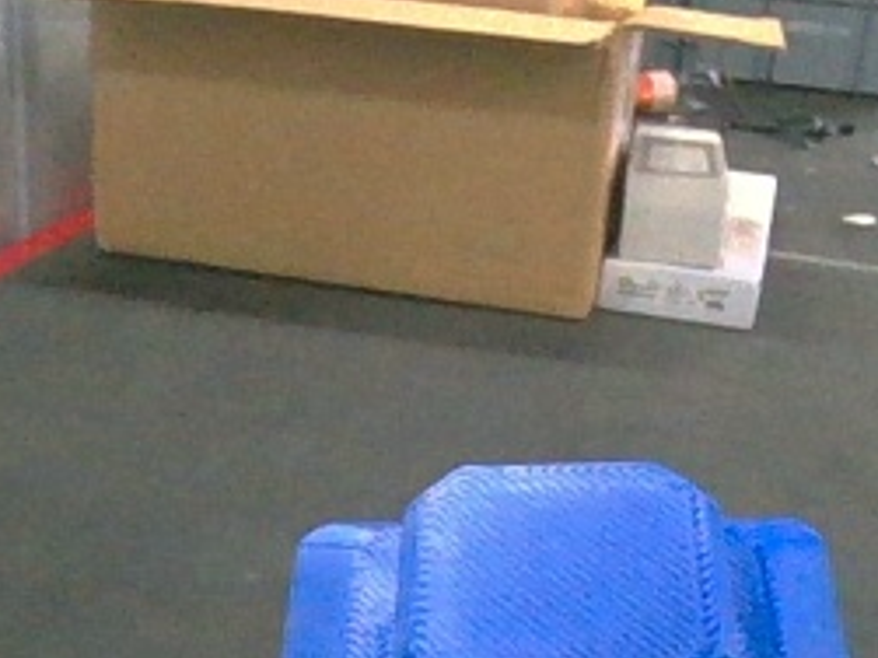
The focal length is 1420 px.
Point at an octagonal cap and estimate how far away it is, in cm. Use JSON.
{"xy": [561, 582], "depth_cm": 8.7}
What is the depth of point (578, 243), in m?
1.210
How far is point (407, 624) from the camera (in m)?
0.087
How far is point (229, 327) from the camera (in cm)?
114.7
